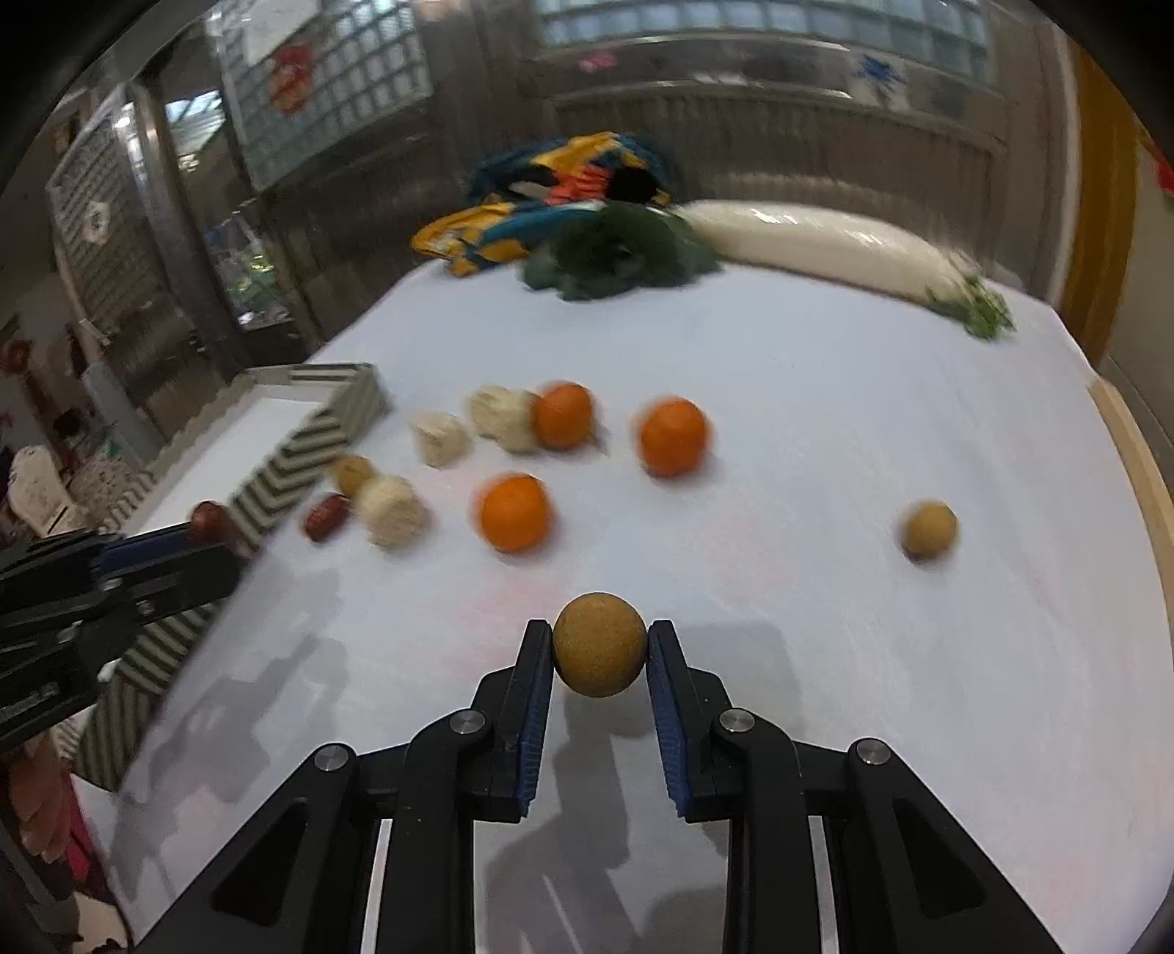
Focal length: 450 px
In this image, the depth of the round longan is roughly one hundred seven millimetres.
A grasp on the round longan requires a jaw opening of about twenty-four millimetres.
